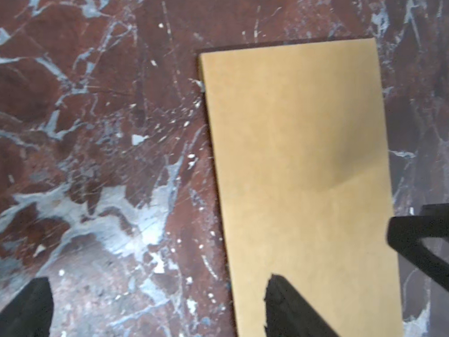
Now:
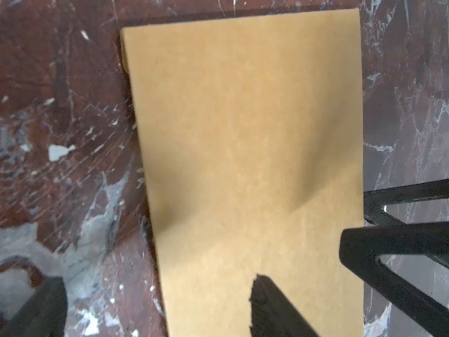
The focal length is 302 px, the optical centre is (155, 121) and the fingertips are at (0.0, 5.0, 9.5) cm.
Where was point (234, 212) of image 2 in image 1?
[277, 187]
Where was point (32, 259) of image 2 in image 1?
[122, 210]
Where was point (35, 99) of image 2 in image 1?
[124, 104]
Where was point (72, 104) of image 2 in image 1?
[146, 108]
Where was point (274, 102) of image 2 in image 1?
[306, 107]
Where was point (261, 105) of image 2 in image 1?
[296, 109]
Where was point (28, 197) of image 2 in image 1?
[120, 167]
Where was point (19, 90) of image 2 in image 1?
[115, 98]
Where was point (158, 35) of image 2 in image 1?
[222, 57]
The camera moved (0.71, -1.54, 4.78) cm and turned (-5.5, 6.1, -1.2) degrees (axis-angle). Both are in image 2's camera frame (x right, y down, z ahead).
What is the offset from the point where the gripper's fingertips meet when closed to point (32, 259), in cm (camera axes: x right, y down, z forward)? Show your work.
Same point in image 1: (122, 210)
Lens distortion: small
With the camera's turn undone = (122, 210) rotated by (5.5, -6.1, 1.2) degrees = (89, 179)
Parallax in y = 179 - 259 = -80 px
Pixels from centre = 179 - 121 = 58 px
Depth = (focal length * move down - pixels from centre * move ahead) / parallax = (302 * (-1.54) - 58 * 4.78) / (-80) = (-465.08 - 277.24) / (-80) = -742.32 / (-80) = 9.3 cm
Right of the camera: about -3.8 cm
Down from the camera: about 4.0 cm
Offset = (right, down, depth) - fingertips = (-3.8, 4.0, 9.3) - (0.0, 5.0, 9.5) = (-3.8, -1.0, -0.2) cm
Would the fingertips close on that exact spot? maybe
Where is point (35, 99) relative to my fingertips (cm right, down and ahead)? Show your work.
Same point in image 1: (124, 104)
Lens distortion: small
With the camera's turn undone = (124, 104) rotated by (5.5, -6.1, 1.2) degrees = (91, 73)
Parallax in x = 91 - 35 = 56 px
Pixels from centre = 91 - 155 = -64 px
Depth = (focal length * move right - pixels from centre * move ahead) / parallax = (302 * 0.71 - (-64) * 4.78) / 56 = (214.42 - (-305.92)) / 56 = 520.34 / 56 = 9.3 cm
Right of the camera = (x - centre x) * depth / focal length = (35 - 155) * 9.3 / 302 = -3.7 cm
Down from the camera = (y - centre y) * depth / focal length = (99 - 121) * 9.3 / 302 = -0.7 cm
Offset = (right, down, depth) - fingertips = (-3.7, -0.7, 9.3) - (0.0, 5.0, 9.5) = (-3.7, -5.7, -0.2) cm
Would the fingertips close on that exact spot? no
